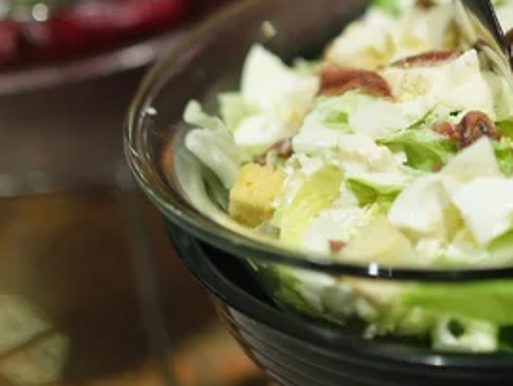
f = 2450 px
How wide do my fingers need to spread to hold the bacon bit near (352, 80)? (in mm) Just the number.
11
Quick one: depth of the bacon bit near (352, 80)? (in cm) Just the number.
101.2
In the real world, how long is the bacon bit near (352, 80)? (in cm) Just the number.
2.9
